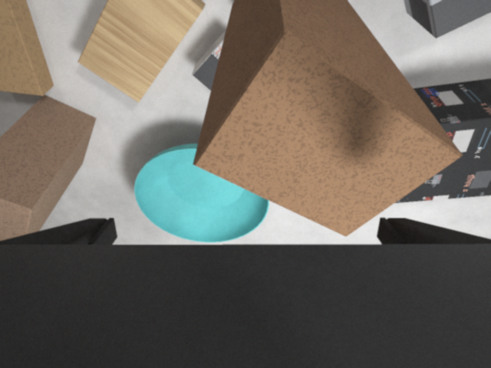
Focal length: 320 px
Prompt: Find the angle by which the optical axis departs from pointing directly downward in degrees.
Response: 43 deg.

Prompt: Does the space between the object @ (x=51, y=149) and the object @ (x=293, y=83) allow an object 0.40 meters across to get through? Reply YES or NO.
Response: NO.

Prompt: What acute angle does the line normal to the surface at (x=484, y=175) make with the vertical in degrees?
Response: 0 deg.

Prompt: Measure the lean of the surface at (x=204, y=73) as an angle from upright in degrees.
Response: 90 deg.

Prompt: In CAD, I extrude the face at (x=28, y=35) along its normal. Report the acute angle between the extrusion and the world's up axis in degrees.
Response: 90 deg.

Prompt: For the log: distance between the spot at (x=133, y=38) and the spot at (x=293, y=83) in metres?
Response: 0.23 meters.

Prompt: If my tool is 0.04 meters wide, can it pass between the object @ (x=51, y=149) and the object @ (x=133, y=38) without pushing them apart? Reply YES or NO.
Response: YES.

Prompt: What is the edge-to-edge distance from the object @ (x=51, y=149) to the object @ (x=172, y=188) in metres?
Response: 0.06 meters.

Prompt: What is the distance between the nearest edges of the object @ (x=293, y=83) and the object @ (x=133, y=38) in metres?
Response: 0.02 meters.

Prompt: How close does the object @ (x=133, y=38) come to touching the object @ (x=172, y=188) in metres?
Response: 0.05 meters.

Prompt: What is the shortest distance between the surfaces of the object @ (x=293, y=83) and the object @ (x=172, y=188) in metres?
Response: 0.11 meters.

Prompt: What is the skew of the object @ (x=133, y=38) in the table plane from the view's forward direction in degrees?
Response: 38 deg.

